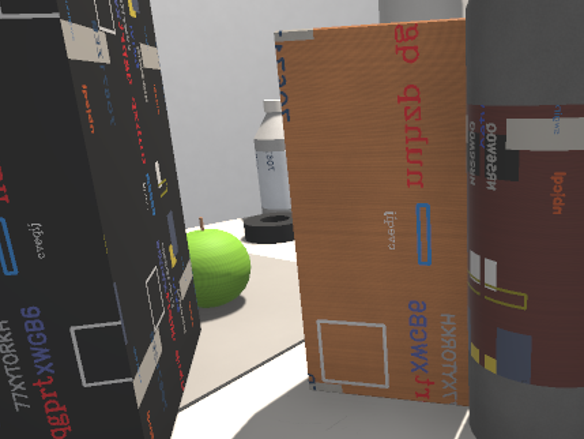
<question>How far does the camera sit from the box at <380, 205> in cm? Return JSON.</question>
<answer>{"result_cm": 27.4}</answer>
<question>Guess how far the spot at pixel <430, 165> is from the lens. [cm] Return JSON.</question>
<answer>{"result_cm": 25.9}</answer>
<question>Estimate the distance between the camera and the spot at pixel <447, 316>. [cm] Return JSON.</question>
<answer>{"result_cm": 27.3}</answer>
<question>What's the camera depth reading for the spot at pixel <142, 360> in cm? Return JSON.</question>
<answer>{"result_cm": 25.3}</answer>
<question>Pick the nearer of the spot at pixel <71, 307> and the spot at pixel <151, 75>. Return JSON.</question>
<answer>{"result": "spot at pixel <71, 307>"}</answer>
